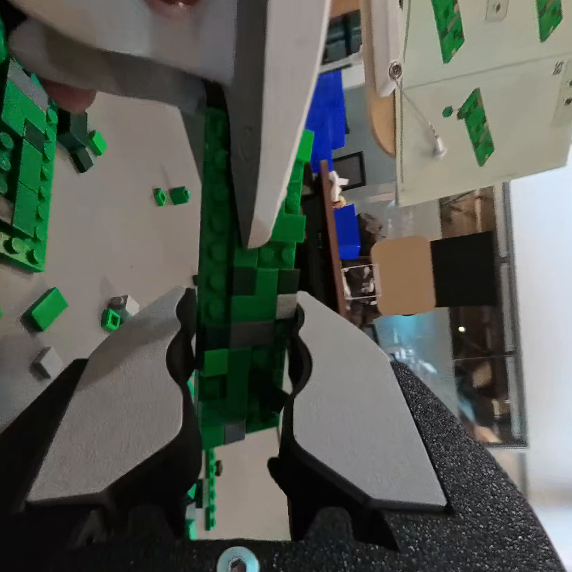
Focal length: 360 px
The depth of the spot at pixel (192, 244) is 264 millimetres.
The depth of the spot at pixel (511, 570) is 54 millimetres.
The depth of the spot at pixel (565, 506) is 3721 millimetres.
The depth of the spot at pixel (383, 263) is 1687 millimetres.
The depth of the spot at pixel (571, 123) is 404 millimetres.
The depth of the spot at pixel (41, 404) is 70 millimetres.
